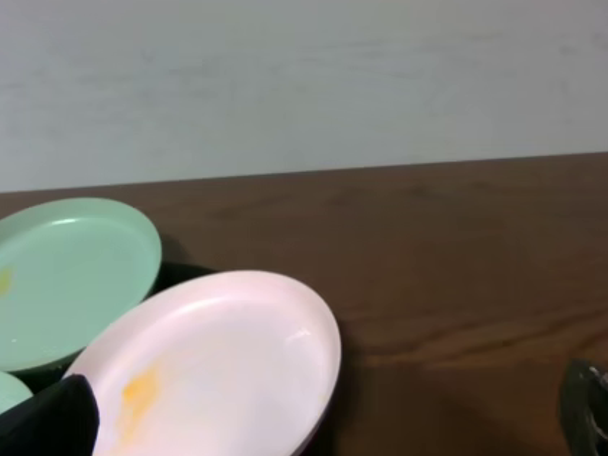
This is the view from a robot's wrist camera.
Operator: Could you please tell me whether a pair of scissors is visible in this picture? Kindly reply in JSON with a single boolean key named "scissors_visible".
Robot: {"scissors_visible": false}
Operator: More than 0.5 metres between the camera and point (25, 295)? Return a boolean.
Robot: False
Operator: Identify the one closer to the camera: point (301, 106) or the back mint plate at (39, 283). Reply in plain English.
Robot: Checking point (301, 106) against the back mint plate at (39, 283), the one with less depth is the back mint plate at (39, 283).
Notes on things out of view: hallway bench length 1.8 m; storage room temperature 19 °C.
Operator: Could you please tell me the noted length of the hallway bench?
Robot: 1.8 m
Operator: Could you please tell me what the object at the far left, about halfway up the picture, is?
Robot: A mint green plate
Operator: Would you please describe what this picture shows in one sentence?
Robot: A pale pinkish-white plate with a yellow mark and two mint green dishes, one only partly in view, sit at the left of a dark brown wooden surface in front of a pale wall, with black gripper tips at the lower edges.
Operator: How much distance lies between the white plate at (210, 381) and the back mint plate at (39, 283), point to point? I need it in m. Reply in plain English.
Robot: The straight-line distance between the white plate at (210, 381) and the back mint plate at (39, 283) is 0.195 metres.
